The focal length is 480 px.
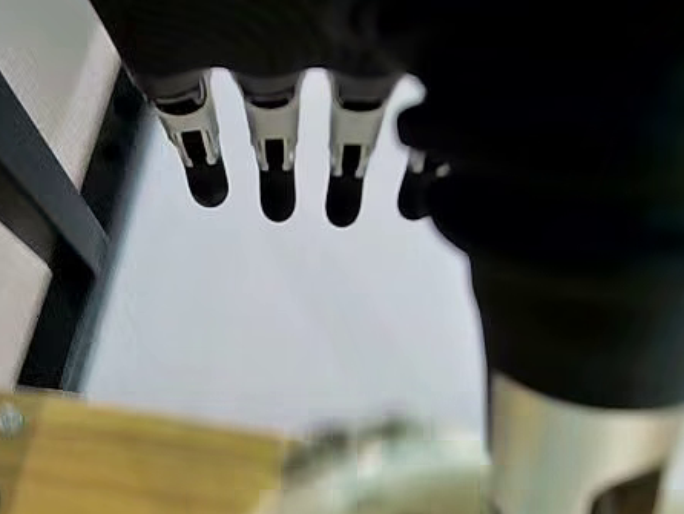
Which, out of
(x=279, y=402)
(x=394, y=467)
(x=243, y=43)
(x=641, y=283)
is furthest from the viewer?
(x=279, y=402)

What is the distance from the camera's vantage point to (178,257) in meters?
0.198

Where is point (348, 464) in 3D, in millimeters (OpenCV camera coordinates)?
(1, 43, 97)

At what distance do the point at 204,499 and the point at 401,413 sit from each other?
101 mm

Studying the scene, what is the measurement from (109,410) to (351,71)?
0.089 meters

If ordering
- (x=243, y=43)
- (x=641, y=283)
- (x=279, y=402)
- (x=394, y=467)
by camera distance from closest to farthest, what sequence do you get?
(x=641, y=283) < (x=243, y=43) < (x=394, y=467) < (x=279, y=402)

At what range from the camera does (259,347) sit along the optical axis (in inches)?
7.46

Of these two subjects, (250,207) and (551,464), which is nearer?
(551,464)

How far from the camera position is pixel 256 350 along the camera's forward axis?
0.189 metres

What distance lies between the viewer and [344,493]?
95mm

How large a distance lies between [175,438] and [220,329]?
86mm

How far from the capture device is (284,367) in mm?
188

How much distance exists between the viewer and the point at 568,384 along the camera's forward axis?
0.180 feet

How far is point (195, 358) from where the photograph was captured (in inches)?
7.30

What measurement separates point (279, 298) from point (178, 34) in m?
0.136

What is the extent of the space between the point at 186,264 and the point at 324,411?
3.23 inches

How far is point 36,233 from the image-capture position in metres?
0.145

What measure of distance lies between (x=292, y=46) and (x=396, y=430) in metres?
0.154

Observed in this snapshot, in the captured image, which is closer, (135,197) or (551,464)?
(551,464)

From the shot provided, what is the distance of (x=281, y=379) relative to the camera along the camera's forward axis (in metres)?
0.186

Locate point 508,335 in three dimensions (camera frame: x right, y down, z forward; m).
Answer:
(0.020, 0.010, 0.058)

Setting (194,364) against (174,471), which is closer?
(174,471)

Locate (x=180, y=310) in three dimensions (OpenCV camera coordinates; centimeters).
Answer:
(-6.5, 2.2, 19.1)
